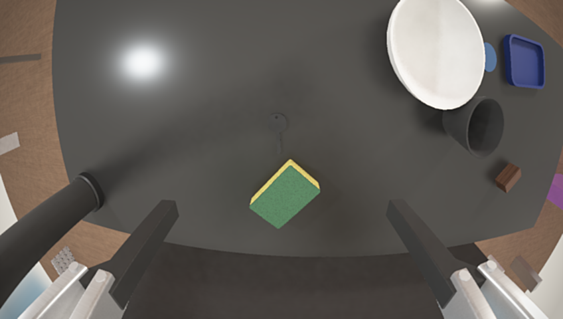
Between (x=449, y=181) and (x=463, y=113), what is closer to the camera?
(x=463, y=113)

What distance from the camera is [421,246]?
0.071m

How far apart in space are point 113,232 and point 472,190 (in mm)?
2226

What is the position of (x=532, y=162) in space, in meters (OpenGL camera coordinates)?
(0.615, -0.007, -0.311)

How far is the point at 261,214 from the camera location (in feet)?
1.096

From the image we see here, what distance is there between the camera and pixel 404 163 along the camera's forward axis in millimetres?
328

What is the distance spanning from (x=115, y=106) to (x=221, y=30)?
0.221 m

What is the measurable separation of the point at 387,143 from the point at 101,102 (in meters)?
0.485

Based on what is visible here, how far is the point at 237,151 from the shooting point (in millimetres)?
331

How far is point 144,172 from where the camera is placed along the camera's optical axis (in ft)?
1.151

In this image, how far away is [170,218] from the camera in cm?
9.7

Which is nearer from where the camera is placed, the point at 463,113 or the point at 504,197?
the point at 463,113

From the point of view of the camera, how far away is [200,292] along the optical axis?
0.532 m

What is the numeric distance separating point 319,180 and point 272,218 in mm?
91

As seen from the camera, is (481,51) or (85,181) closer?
(481,51)

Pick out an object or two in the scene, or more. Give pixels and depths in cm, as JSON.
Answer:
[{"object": "cup", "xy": [480, 125], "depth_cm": 26.8}, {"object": "block", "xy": [508, 177], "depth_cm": 30.1}, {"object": "sponge", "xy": [285, 195], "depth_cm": 32.1}, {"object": "tray", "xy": [518, 64], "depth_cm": 24.3}, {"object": "bowl", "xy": [436, 51], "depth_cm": 26.0}]

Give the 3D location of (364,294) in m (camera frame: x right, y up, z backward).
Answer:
(0.235, -0.382, -0.542)

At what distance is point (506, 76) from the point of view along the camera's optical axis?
0.258 m
